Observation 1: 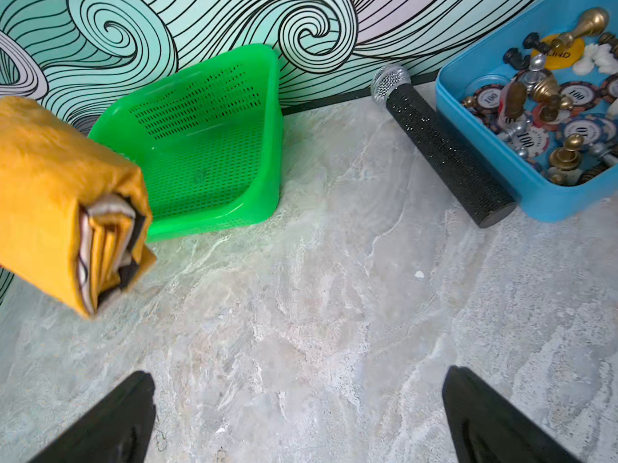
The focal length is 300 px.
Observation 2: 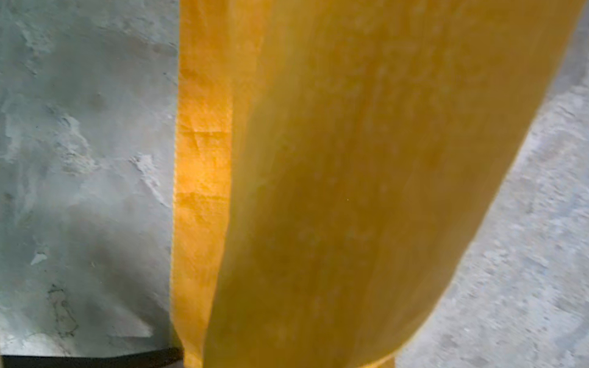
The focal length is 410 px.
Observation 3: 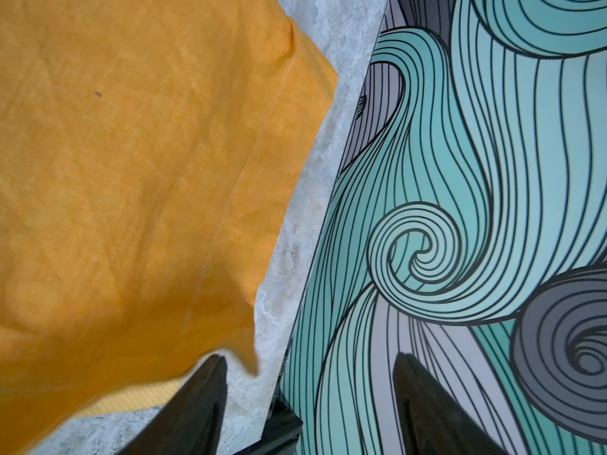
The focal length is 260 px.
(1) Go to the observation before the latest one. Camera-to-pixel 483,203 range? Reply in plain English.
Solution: Its depth is about 14 centimetres.
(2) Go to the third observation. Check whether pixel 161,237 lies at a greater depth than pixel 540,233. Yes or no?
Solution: no
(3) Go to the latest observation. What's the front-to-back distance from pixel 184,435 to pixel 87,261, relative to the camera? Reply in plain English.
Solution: About 6 centimetres further away.
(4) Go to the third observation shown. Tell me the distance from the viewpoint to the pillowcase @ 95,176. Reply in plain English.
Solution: Depth: 13 centimetres.
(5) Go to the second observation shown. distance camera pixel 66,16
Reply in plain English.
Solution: Depth: 15 centimetres.
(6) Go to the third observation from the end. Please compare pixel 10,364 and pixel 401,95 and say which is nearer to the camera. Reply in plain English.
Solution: Pixel 401,95 is closest.
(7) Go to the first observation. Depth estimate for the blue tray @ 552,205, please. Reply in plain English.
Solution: Looks like 27 centimetres.
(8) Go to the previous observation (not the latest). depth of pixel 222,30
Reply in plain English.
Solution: Looks like 15 centimetres.
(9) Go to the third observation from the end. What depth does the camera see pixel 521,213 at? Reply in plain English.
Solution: About 31 centimetres.
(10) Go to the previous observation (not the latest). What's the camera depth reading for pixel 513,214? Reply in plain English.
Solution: Somewhere near 16 centimetres.
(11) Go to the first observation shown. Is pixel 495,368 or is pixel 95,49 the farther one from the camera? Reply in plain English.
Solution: I'd go with pixel 95,49.
